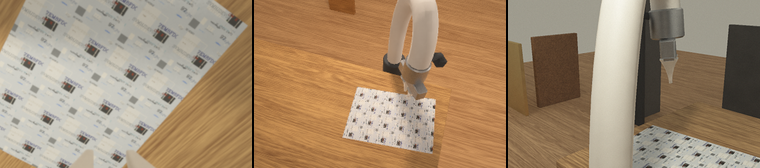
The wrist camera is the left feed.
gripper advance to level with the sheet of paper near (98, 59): 0.160 m
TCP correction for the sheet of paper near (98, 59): 0.001 m left / 0.016 m up
